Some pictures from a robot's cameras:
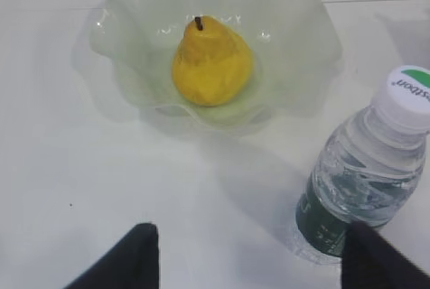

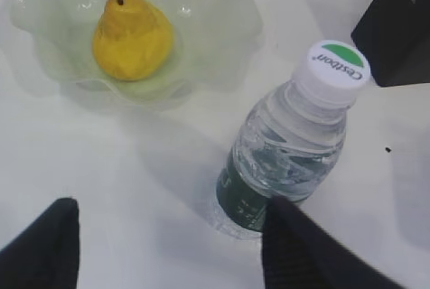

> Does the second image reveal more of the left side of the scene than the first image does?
No
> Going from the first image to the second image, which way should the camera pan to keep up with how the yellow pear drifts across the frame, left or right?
Left
